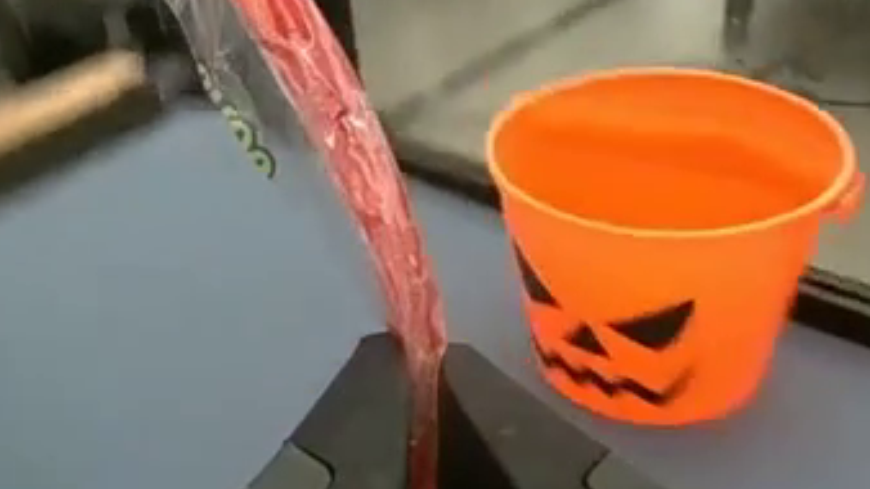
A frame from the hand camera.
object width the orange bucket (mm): 139
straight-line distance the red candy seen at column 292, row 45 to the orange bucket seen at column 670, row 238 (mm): 233
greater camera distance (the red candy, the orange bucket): orange bucket
